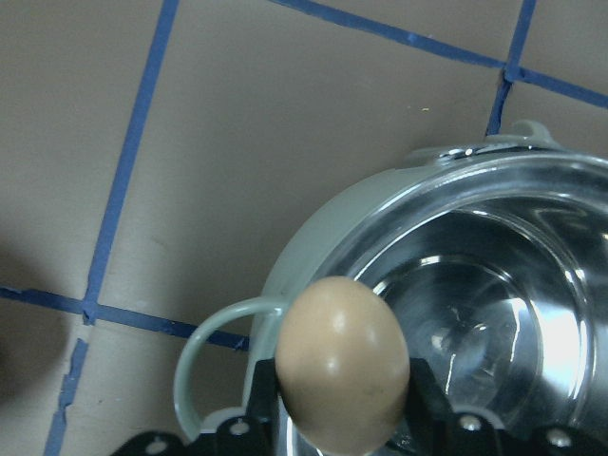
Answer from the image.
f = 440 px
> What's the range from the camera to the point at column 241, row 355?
307 millimetres
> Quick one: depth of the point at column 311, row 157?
307 millimetres
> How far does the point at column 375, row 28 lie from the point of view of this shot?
307 millimetres
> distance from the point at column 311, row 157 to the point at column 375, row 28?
101 millimetres
